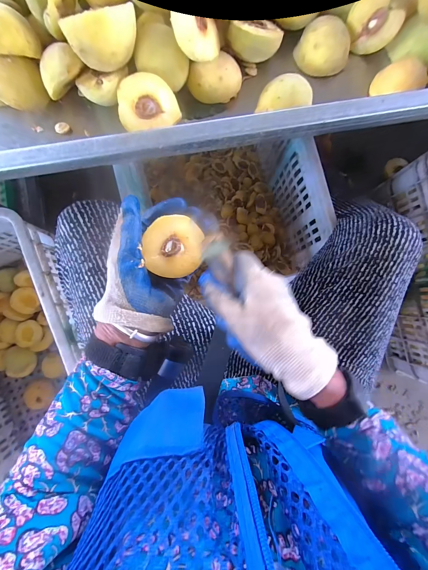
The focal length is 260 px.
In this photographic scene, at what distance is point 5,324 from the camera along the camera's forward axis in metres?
0.653

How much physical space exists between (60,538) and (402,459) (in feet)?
0.868

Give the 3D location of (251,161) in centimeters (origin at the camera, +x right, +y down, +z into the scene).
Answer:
(10.5, -34.3, 70.7)

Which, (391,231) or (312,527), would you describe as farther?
(391,231)

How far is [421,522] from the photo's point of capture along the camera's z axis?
0.200 m

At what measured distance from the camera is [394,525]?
208 millimetres

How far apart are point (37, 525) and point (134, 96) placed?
16.11 inches

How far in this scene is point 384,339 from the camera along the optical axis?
1.150 feet

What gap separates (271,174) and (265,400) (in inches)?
21.12

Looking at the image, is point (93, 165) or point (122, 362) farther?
point (93, 165)

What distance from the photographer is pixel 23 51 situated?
273mm

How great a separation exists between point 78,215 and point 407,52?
47.5 centimetres

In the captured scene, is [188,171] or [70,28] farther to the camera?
[188,171]

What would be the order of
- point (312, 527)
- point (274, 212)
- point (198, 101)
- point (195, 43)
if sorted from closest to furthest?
point (312, 527) → point (195, 43) → point (198, 101) → point (274, 212)

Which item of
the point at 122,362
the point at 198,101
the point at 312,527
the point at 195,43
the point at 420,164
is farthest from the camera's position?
the point at 420,164

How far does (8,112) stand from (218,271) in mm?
355

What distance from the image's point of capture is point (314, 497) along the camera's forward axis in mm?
144

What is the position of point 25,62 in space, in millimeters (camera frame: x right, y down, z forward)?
(-214, -254, 290)

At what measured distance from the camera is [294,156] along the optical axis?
51.2 centimetres

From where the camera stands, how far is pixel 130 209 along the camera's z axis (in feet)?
0.797

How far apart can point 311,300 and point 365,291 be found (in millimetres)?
70

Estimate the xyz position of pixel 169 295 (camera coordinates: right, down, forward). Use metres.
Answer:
(-0.049, 0.012, 0.278)

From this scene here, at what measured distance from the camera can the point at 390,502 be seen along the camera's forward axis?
8.31 inches
